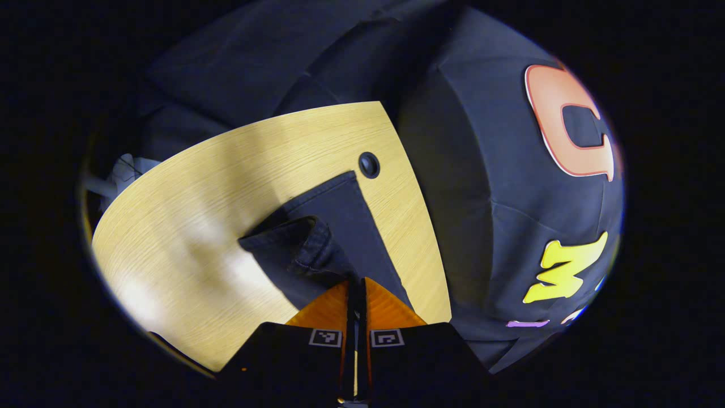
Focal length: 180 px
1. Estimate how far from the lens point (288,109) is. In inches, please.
~19.0 in.
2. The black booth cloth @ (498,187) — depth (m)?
~0.296 m.
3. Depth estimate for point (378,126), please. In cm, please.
~37.0 cm.
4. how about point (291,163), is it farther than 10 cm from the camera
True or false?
True.
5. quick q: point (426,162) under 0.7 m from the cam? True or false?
True.
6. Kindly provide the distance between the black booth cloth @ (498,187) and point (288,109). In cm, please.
~64.9 cm.
